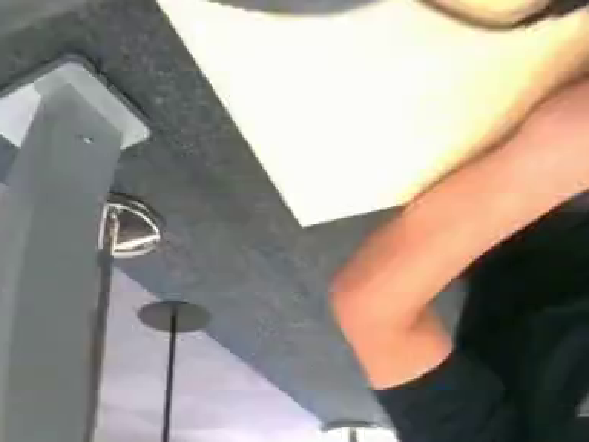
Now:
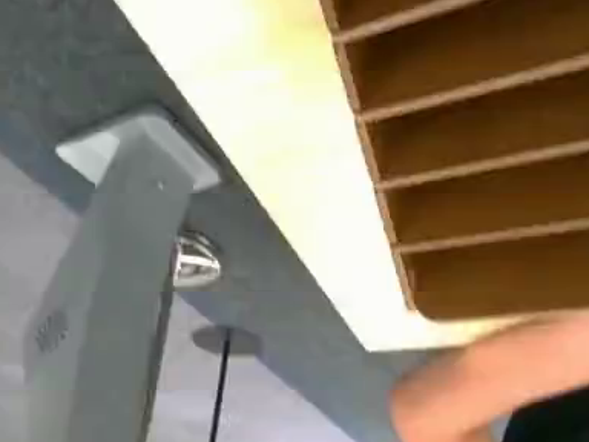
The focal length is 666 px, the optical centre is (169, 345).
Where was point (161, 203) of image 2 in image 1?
[90, 159]
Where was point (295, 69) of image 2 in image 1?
out of view
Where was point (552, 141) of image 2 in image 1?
out of view
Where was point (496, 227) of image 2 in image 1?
out of view
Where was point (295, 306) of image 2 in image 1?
[237, 271]
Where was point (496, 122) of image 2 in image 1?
out of view
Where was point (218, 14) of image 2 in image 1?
out of view
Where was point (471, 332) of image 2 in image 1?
[408, 180]
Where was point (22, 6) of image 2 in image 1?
out of view
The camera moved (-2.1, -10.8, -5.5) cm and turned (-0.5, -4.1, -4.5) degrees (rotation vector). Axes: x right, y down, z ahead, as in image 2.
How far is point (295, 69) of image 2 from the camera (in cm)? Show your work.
Same point in image 1: out of view, so can't triangulate
Depth by eye ≈ 32.2 cm
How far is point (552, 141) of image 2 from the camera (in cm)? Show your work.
Same point in image 1: out of view, so can't triangulate
Depth by eye ≈ 19.1 cm
